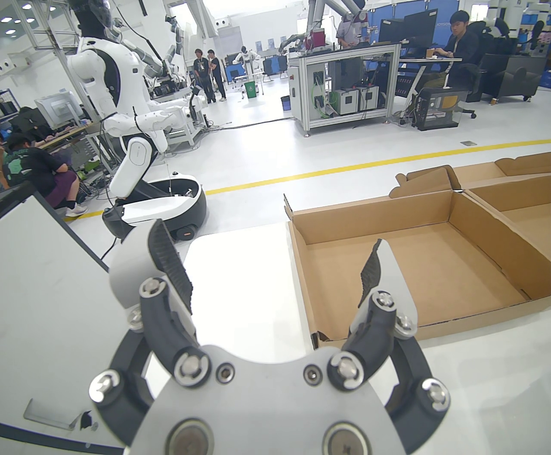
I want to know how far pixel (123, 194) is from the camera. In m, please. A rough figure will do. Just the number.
1.43

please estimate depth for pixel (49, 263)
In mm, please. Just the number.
400

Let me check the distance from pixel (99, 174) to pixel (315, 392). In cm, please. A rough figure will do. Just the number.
424

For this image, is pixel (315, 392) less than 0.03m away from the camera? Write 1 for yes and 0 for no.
0

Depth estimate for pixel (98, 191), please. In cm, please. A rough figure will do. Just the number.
270

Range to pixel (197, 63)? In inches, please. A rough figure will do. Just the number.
191

